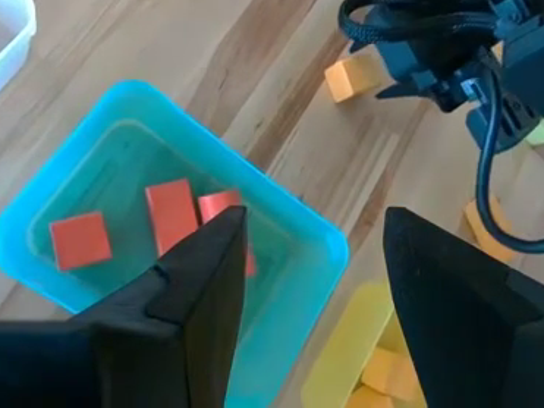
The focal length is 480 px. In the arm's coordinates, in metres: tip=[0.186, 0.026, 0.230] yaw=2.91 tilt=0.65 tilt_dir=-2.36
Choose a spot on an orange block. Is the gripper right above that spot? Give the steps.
Orange block: pixel (79, 232)
Where the gripper would land: (165, 236)
Offset right in the image ≈ -0.056 m
Offset up in the image ≈ 0.001 m
Image right, in the arm's axes = (cos(yaw), sin(yaw)) = (cos(2.91), sin(2.91)) = (-0.973, 0.230)
Image up, in the arm's axes = (-sin(yaw), cos(yaw)) = (-0.230, -0.973)
Move = offset right × image right + offset up × image up = -0.056 × (-0.973, 0.230) + 0.001 × (-0.230, -0.973) = (0.054, -0.014) m
Goal = tip + move = (0.186, 0.026) + (0.054, -0.014) = (0.240, 0.012) m
Length of the move = √(0.054² + (-0.014)²) = 0.056 m
Lined up (within 0.02 m)? 0.056 ≥ 0.02, so no
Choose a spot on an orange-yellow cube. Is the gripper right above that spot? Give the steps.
Orange-yellow cube: pixel (354, 75)
Where the gripper would land: (165, 236)
Offset right in the image ≈ 0.139 m
Offset up in the image ≈ 0.127 m
Image right, in the arm's axes = (cos(yaw), sin(yaw)) = (cos(2.91), sin(2.91)) = (-0.973, 0.230)
Image up, in the arm's axes = (-sin(yaw), cos(yaw)) = (-0.230, -0.973)
Move = offset right × image right + offset up × image up = 0.139 × (-0.973, 0.230) + 0.127 × (-0.230, -0.973) = (-0.164, -0.092) m
Goal = tip + move = (0.186, 0.026) + (-0.164, -0.092) = (0.022, -0.066) m
Length of the move = √((-0.164)² + (-0.092)²) = 0.188 m
Lined up (within 0.02 m)? 0.188 ≥ 0.02, so no
